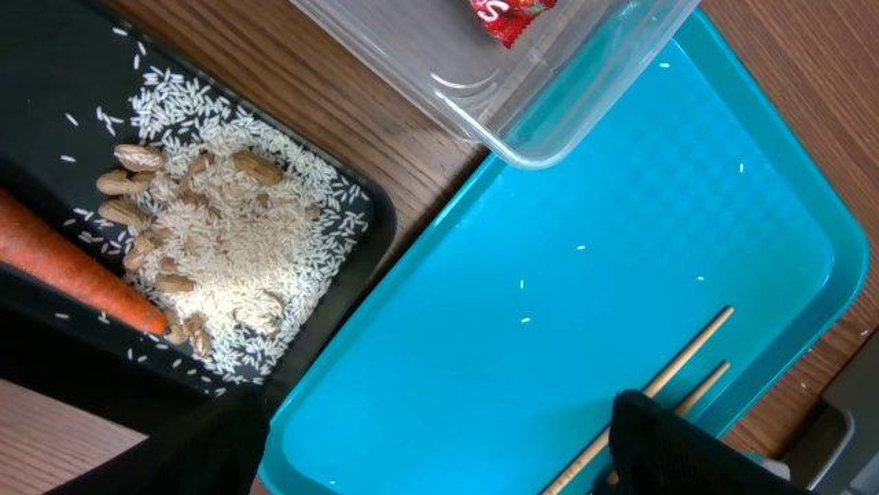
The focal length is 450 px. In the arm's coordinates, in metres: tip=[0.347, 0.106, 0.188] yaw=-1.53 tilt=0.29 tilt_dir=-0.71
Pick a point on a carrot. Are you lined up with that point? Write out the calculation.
Carrot: pixel (37, 252)
Spot straight below the gripper: (378, 230)
Gap right in the picture ≈ -0.172 m
Gap up in the picture ≈ -0.003 m
Picture right, in the arm's axes = (cos(yaw), sin(yaw)) = (cos(-1.53), sin(-1.53)) = (0.041, -0.999)
Picture up, in the arm's axes = (-sin(yaw), cos(yaw)) = (0.999, 0.041)
Move = gap right × picture right + gap up × picture up = -0.172 × (0.041, -0.999) + (-0.003) × (0.999, 0.041) = (-0.010, 0.172) m
New position = tip + move = (0.347, 0.106) + (-0.010, 0.172) = (0.337, 0.278) m
Length of the move = √((-0.010)² + 0.172²) = 0.172 m
Lined up (within 0.02 m)? 0.172 ≥ 0.02, so no
